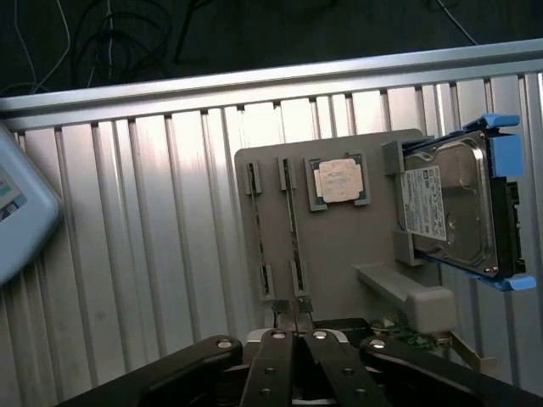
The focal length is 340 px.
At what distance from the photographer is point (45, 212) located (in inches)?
12.03

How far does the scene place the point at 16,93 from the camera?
111.7 cm

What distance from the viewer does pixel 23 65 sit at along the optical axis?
1112 millimetres

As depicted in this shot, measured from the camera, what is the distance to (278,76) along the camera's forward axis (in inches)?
13.59

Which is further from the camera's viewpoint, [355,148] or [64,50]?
[64,50]

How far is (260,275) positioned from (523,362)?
30.5cm

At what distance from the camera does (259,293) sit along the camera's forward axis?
1.063 feet

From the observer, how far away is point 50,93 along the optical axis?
337mm

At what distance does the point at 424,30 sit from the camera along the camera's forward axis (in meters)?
1.121

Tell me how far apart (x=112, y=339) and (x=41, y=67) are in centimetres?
115.5

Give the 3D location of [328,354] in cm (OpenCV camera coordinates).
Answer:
(1.7, 4.2, 9.4)

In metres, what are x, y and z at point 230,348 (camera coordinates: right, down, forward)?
(-0.012, 0.042, 0.099)

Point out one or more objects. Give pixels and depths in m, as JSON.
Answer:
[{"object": "ram", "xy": [293, 222], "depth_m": 0.333}, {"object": "tray", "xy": [339, 254], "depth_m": 0.342}]

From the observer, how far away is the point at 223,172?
344 mm

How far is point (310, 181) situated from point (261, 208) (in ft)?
0.183

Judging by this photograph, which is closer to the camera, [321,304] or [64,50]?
[321,304]

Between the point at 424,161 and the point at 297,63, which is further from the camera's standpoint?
the point at 297,63

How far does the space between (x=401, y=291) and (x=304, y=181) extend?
0.143 metres
